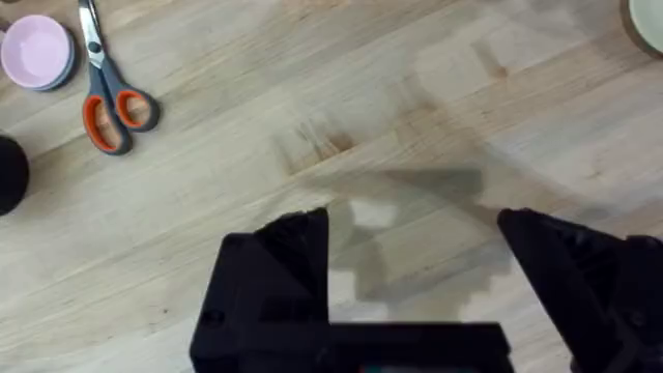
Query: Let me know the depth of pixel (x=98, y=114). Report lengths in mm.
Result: 411mm
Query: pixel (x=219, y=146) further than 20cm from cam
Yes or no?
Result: yes
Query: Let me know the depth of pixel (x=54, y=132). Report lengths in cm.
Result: 41.8cm
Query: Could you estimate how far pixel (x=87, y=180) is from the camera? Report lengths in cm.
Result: 41.1cm
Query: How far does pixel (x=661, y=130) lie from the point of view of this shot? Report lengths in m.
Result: 0.352m
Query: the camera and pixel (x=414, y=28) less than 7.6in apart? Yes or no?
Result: no
